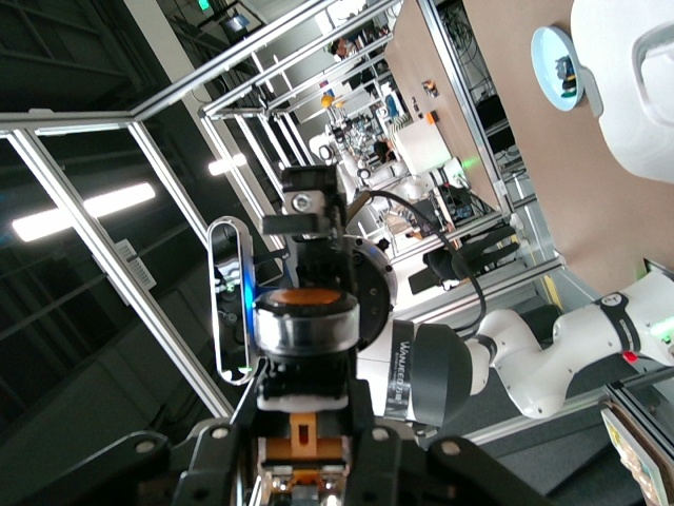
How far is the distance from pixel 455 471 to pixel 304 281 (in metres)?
0.098

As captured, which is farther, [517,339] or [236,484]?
[517,339]

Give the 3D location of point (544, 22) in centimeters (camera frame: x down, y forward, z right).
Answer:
(-49.2, 85.6, 43.6)

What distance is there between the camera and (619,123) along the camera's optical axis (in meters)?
0.488

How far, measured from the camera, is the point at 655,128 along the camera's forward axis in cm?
43.0

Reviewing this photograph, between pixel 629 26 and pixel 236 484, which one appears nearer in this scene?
pixel 236 484

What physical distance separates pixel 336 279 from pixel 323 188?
4.1cm

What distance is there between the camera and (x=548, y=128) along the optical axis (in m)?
1.086

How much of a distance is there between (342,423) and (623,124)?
53.1 centimetres

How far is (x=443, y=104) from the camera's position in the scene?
2.313m

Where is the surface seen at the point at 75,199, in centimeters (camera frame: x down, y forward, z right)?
(-13.3, 98.1, -64.2)

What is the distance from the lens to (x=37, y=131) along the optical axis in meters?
0.987

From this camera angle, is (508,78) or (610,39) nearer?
(610,39)

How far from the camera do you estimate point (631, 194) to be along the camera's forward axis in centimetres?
83.6

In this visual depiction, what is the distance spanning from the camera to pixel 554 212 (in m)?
1.347

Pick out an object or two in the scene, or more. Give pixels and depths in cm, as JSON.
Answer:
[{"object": "switch", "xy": [304, 316], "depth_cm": 13.0}]

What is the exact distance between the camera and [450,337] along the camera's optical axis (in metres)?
0.459

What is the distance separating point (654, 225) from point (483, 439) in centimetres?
127.8
